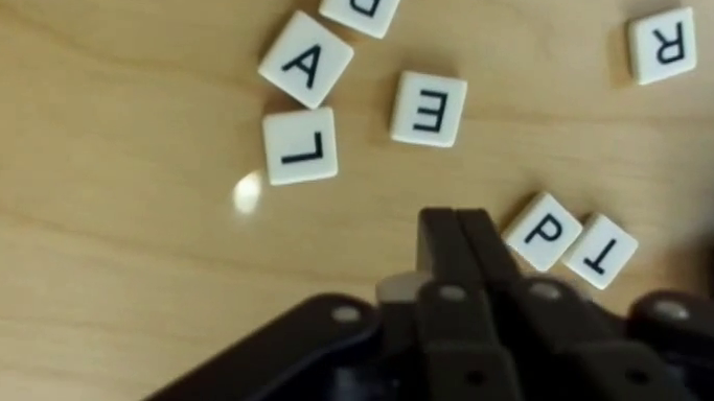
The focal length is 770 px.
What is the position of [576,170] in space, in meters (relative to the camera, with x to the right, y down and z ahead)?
(0.065, -0.009, 0.232)

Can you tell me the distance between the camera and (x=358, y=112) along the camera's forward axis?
207 mm

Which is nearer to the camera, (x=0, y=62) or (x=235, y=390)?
(x=235, y=390)

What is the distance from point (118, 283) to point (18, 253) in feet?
0.087

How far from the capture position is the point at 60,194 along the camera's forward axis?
19.2cm

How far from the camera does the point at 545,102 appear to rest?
0.726ft

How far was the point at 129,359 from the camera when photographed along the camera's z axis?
21.2cm

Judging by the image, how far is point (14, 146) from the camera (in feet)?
0.606

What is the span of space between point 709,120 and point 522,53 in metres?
0.068

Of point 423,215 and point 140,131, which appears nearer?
point 423,215

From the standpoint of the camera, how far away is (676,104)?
9.20 inches

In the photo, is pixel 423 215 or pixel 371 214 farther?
pixel 371 214

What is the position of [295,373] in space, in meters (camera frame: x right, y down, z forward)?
(-0.009, 0.024, 0.106)

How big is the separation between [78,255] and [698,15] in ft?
0.614

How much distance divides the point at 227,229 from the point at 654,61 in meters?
0.130

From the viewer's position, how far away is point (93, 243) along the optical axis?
198 mm

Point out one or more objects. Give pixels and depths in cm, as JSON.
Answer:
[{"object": "tile", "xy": [306, 60], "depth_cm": 19.4}]

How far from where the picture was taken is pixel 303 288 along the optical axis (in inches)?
8.63
